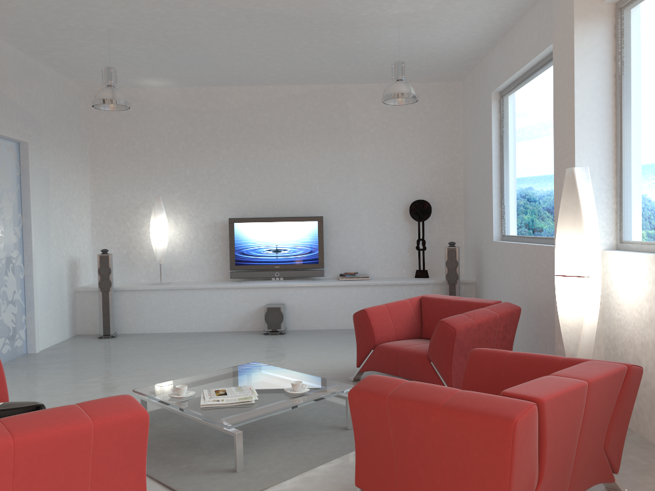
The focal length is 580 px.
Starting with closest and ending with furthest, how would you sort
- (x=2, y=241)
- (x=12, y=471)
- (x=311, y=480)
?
(x=12, y=471) → (x=311, y=480) → (x=2, y=241)

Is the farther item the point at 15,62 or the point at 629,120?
the point at 15,62

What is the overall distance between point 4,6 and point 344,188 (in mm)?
4759

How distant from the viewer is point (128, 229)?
28.1 ft

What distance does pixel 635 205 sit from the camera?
13.4 feet

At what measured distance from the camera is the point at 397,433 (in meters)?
2.60

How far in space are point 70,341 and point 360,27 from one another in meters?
5.31

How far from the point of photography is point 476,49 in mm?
6959

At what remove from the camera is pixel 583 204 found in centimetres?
385

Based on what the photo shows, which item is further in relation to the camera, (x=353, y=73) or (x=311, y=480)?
(x=353, y=73)

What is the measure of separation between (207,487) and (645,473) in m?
2.43

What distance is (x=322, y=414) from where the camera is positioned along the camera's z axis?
4358mm

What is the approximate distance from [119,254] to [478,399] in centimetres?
728

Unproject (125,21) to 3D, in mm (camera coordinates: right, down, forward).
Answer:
(-2013, -2229, 5795)

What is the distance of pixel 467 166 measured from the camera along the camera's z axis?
829cm

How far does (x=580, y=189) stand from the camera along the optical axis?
3857 mm

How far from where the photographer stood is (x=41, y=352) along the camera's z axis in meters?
6.89

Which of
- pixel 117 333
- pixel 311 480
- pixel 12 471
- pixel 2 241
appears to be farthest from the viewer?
pixel 117 333

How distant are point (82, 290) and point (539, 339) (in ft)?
19.3

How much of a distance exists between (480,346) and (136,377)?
324 centimetres

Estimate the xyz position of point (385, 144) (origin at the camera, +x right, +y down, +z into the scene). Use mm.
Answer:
(849, -1486, 8558)

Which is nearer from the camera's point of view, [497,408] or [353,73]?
[497,408]

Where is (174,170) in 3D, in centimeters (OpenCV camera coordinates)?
(-226, -111, 855)
